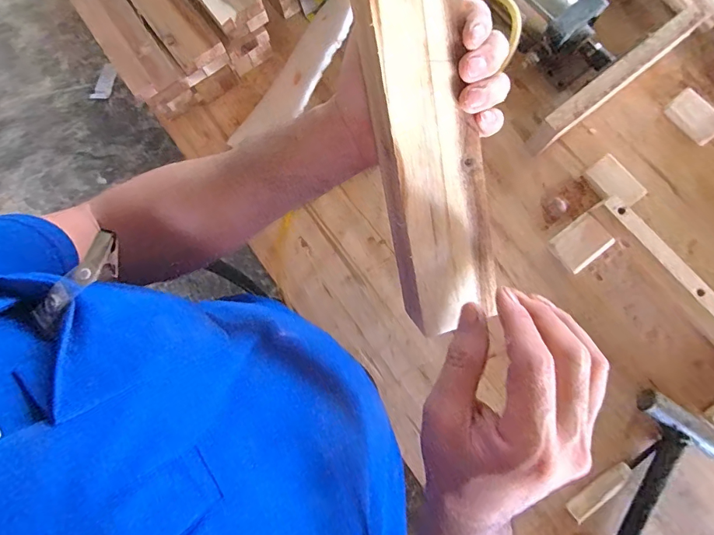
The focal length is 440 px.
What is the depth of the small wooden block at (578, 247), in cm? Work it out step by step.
Endpoints: (559, 261), (602, 225)
True span ≈ 7.2 cm
Span in pixels = √((602 - 559)² + (261 - 225)²) = 56 px
Distance = focal length · true span / span in pixels = 440 · 7.2 / 56 = 56.6 cm
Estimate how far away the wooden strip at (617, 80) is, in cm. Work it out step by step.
Endpoints: (526, 147), (700, 13)
True span ≈ 28.6 cm
Span in pixels = √((700 - 526)² + (147 - 13)²) = 220 px
Distance = focal length · true span / span in pixels = 440 · 28.6 / 220 = 57.2 cm
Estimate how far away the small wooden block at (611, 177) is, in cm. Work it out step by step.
Endpoints: (594, 163), (635, 204)
True span ≈ 7.6 cm
Span in pixels = √((635 - 594)² + (204 - 163)²) = 58 px
Distance = focal length · true span / span in pixels = 440 · 7.6 / 58 = 57.7 cm
